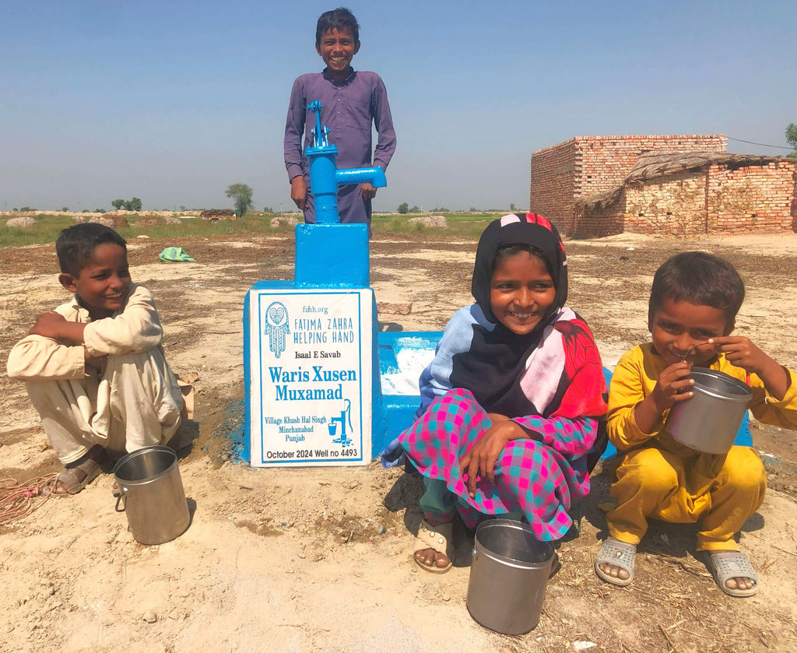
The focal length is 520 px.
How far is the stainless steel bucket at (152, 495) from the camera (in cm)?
198.4
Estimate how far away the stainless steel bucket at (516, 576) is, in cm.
157.0
